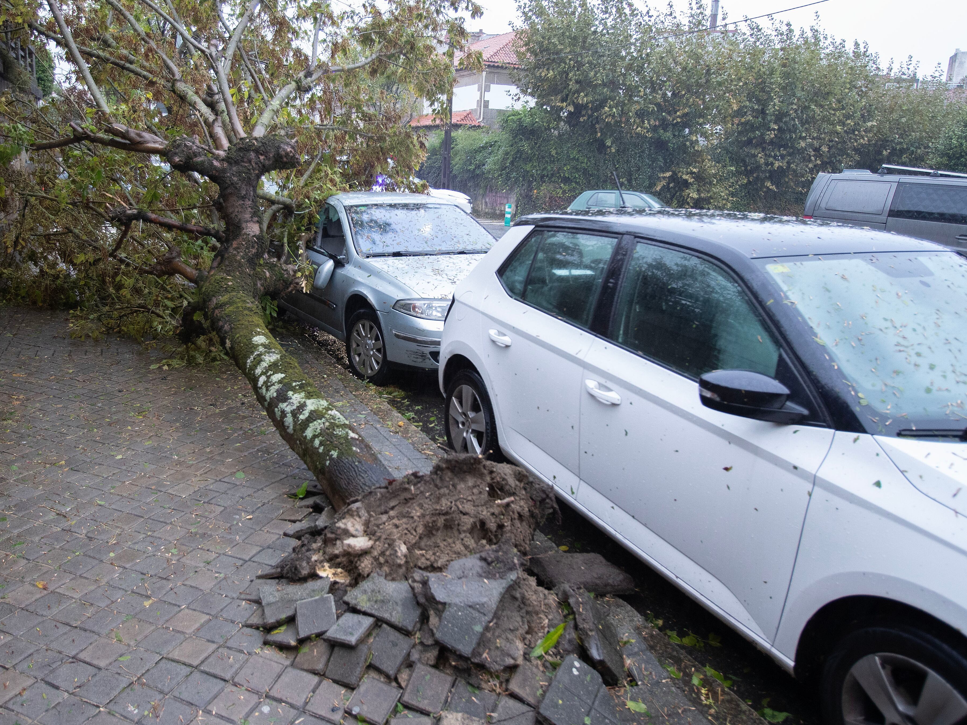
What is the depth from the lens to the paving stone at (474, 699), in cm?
264.6
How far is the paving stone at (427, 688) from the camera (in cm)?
267.0
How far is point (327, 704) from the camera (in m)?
2.639
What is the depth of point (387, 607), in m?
2.945
